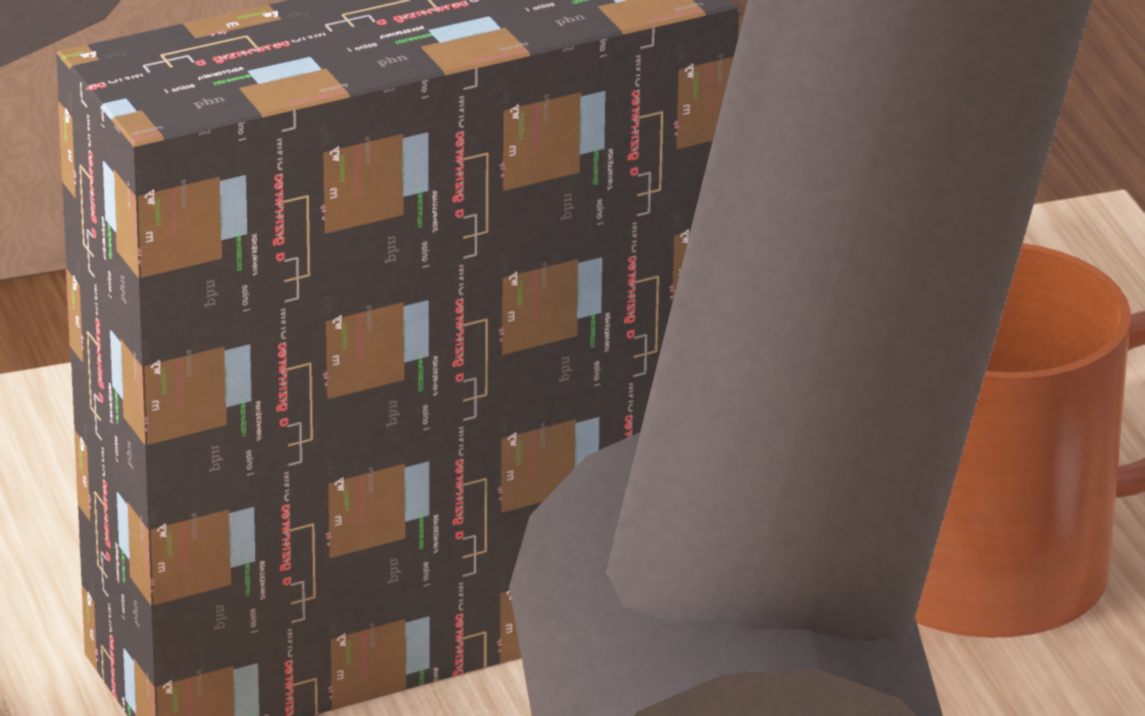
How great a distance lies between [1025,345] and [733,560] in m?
0.304

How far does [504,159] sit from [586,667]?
18.0cm

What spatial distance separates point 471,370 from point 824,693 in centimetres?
21.8

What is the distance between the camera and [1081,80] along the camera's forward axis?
3.244 metres

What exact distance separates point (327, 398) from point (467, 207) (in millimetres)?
66

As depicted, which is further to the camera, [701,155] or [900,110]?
[701,155]

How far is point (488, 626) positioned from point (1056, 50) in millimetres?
356

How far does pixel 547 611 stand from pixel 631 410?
164 millimetres

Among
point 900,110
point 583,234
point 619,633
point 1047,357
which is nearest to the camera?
point 900,110

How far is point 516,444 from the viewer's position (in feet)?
4.846

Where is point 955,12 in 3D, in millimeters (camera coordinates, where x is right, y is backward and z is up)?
(88, -1193, 79)

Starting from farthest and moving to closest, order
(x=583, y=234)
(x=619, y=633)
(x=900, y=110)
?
1. (x=583, y=234)
2. (x=619, y=633)
3. (x=900, y=110)

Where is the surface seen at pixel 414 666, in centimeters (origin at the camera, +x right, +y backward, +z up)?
(-4.5, -150.1, -8.9)

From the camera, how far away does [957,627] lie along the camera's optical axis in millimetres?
1531

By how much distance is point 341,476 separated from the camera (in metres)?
1.454

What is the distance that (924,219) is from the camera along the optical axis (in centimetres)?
122.2

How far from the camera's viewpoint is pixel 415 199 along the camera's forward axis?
4.650 ft

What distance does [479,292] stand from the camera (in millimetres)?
1443

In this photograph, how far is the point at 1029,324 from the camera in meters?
1.554

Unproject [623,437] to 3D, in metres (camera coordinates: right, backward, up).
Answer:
(0.014, -1.494, -0.023)

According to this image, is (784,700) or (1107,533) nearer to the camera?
(784,700)

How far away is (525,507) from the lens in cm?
149.0
